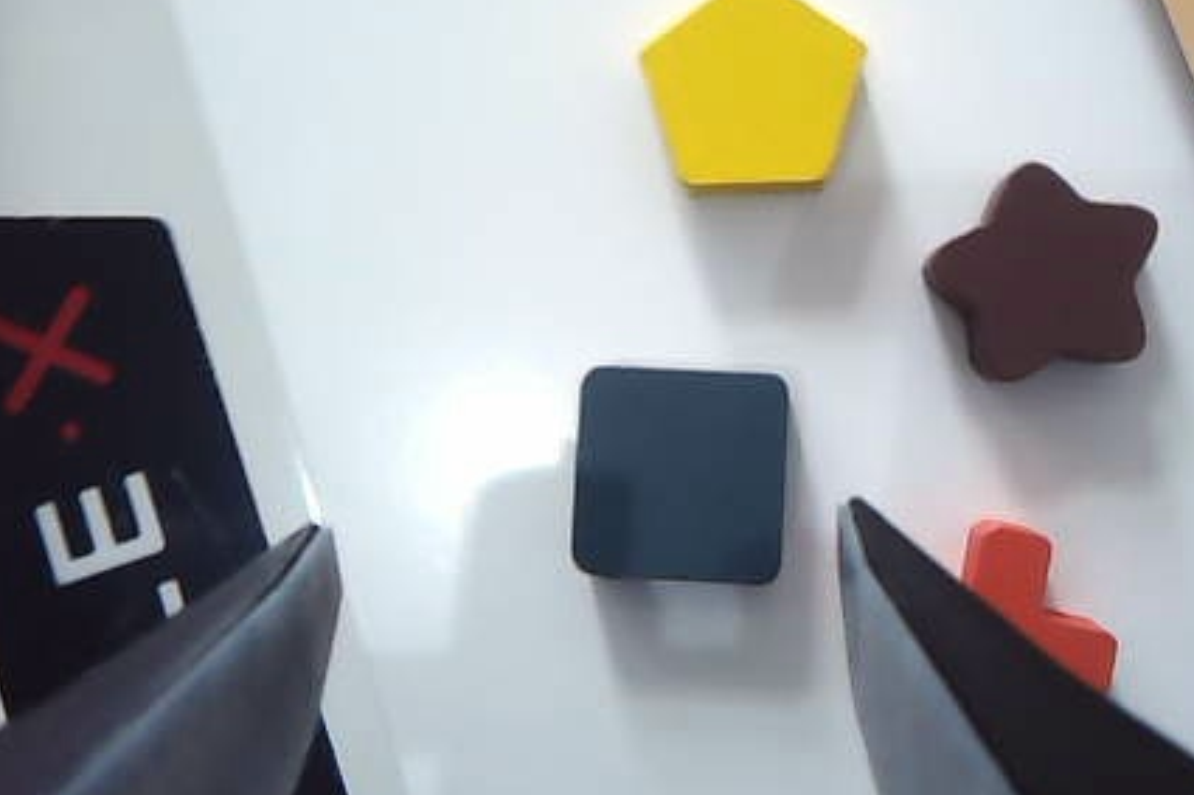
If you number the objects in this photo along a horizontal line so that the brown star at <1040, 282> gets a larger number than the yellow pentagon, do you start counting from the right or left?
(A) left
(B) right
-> A
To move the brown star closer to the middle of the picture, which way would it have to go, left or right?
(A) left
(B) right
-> A
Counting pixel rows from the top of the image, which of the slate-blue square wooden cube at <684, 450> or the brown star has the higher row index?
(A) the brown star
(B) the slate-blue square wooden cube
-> B
